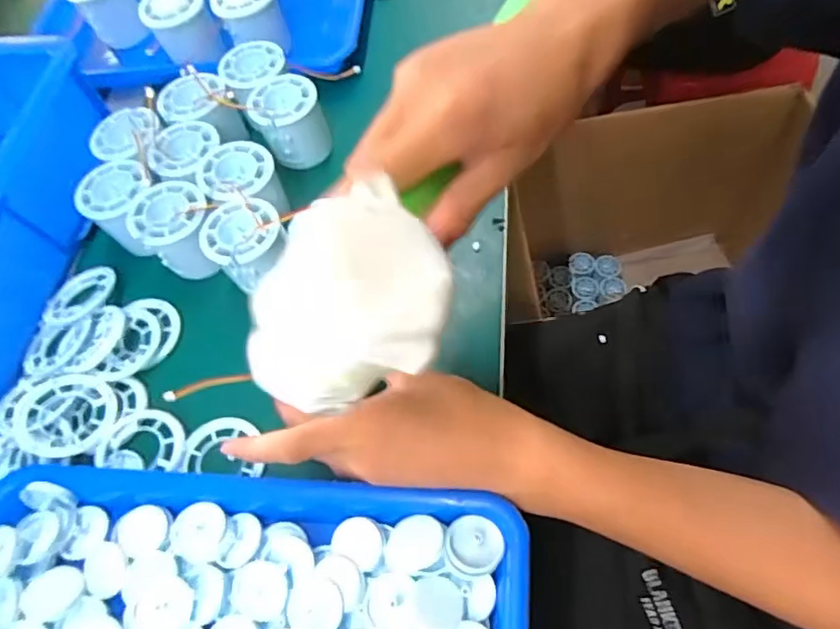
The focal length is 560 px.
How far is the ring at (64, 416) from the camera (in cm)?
37.8
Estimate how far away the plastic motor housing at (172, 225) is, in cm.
41.9
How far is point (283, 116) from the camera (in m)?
0.442
